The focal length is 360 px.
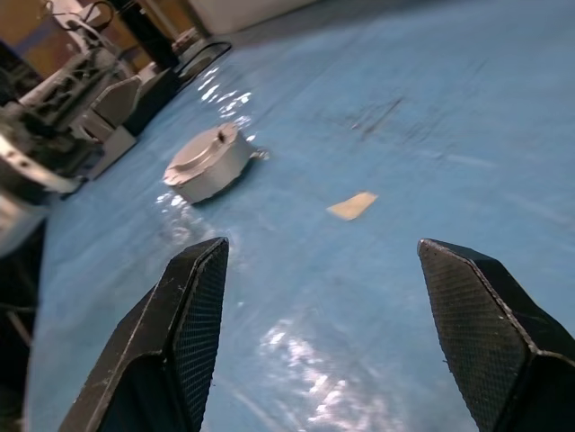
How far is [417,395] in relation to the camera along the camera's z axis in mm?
145

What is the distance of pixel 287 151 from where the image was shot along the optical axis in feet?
1.13

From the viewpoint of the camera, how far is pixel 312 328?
195 millimetres

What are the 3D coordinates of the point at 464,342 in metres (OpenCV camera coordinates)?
(0.041, 0.028, 0.078)

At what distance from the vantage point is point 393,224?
0.21 meters

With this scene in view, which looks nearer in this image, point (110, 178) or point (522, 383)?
point (522, 383)

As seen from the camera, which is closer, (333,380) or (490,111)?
(333,380)

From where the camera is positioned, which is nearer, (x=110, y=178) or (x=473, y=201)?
(x=473, y=201)

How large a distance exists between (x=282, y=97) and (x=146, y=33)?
0.86 m

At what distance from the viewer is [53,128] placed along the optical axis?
25.8cm

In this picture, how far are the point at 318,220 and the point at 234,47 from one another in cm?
69.2

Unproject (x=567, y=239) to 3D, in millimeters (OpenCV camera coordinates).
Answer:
(125, 9, 153)

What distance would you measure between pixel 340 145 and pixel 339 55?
0.658ft

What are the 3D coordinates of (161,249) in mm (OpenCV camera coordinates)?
(-118, 31, 349)

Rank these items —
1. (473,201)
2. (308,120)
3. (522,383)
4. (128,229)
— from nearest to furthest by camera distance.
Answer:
(522,383) → (473,201) → (308,120) → (128,229)

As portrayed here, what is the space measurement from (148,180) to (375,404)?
1.474 feet

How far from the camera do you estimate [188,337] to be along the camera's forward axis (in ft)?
0.22

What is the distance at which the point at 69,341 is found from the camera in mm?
327

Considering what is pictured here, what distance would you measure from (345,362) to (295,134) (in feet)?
0.80

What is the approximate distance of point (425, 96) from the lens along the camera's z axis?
0.28m

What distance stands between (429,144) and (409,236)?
0.08 metres

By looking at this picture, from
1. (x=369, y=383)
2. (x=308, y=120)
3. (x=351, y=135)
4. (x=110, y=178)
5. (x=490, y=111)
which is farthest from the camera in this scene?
(x=110, y=178)

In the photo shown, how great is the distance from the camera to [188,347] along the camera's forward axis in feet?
0.22
